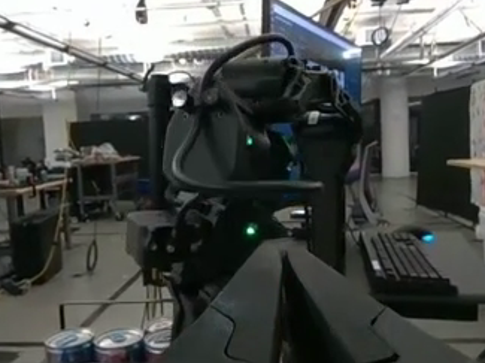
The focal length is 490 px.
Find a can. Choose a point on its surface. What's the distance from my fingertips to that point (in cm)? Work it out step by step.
Where the fingertips would meet: at (283, 266), depth ≈ 11.0 cm
Can: at (70, 351), depth ≈ 49.9 cm
Ahead = object depth - fingertip depth = 49.9 - 11.0 = 38.9 cm
Right of the fingertips ≈ -18.4 cm
Down from the fingertips ≈ 15.6 cm
Distance = √(ahead² + right² + down²) = √(38.9² + (-18.4)² + 15.6²) = 45.8 cm
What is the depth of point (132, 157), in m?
6.14
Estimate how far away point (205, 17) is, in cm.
541.0
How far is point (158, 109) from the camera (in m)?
1.14
